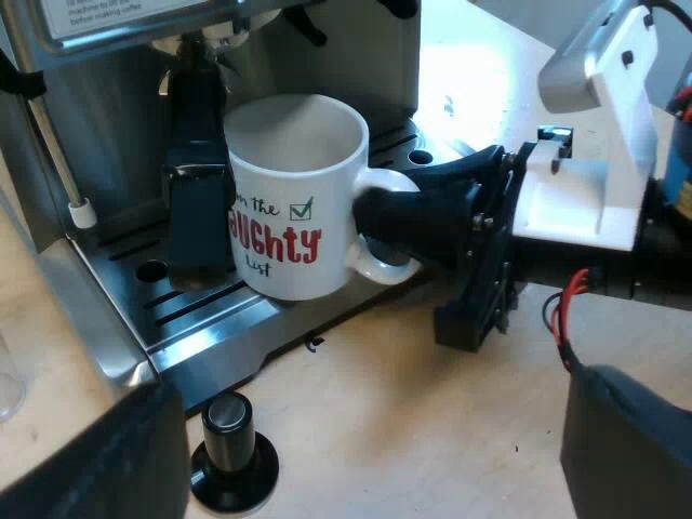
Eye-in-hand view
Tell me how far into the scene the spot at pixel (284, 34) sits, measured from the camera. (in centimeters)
Roughly 41.7 centimeters
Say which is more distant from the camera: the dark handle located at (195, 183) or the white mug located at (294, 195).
The white mug
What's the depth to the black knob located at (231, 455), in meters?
Roughly 0.331 meters
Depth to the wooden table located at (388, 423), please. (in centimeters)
Roughly 40.1 centimeters
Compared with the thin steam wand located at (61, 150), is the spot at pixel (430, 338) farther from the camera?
Yes
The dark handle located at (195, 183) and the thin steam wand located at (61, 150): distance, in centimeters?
Roughly 15.0 centimeters
